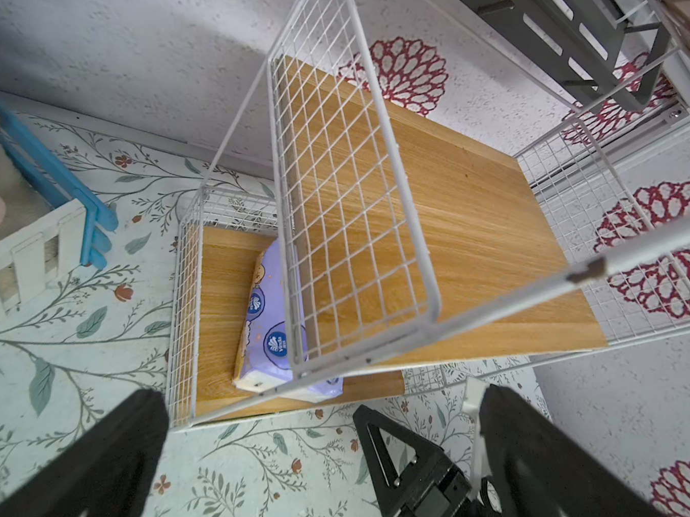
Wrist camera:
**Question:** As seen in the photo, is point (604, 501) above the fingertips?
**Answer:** no

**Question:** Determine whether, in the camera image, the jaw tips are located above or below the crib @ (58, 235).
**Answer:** below

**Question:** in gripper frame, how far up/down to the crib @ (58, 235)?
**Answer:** down 44 mm

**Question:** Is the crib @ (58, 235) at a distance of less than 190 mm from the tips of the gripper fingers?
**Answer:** no

